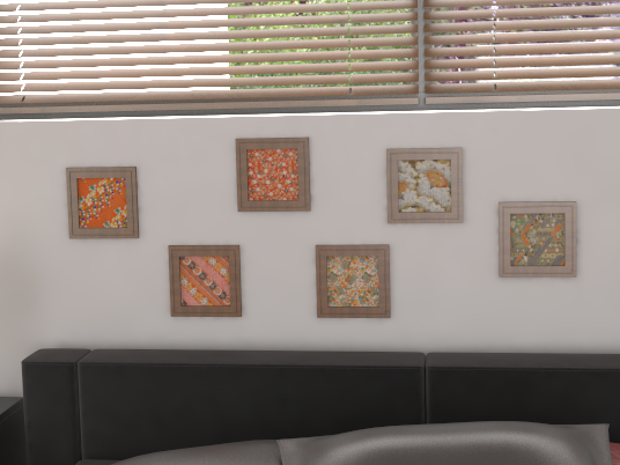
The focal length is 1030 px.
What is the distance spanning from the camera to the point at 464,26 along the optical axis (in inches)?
116

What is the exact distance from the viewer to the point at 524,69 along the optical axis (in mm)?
2942

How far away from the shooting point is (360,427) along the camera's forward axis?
2.66 meters

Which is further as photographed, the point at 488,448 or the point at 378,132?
the point at 378,132

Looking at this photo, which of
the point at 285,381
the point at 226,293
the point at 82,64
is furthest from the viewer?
the point at 82,64

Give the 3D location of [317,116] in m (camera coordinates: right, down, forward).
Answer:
(0.02, -0.31, 2.75)

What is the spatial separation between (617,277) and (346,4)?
109 centimetres

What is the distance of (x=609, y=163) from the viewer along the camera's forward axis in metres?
2.66

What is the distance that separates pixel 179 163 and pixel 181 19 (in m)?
0.54

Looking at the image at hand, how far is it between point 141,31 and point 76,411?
3.79 feet

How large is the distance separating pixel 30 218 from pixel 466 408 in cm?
131

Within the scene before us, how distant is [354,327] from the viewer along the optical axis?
2.82 m

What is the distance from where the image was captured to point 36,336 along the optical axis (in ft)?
9.65

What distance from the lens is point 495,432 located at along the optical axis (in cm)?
217

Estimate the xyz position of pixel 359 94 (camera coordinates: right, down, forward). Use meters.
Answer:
(0.14, -0.40, 2.99)

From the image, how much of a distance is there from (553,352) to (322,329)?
622mm

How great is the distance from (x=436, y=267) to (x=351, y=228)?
0.83 ft

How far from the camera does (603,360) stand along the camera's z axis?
2.60 meters

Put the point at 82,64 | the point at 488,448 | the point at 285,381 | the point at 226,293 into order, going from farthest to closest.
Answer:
the point at 82,64 → the point at 226,293 → the point at 285,381 → the point at 488,448

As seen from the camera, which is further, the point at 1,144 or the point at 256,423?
the point at 1,144

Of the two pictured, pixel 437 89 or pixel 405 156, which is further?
pixel 437 89

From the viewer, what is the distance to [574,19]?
2905 millimetres

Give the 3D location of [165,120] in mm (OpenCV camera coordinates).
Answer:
(-395, -307, 2802)
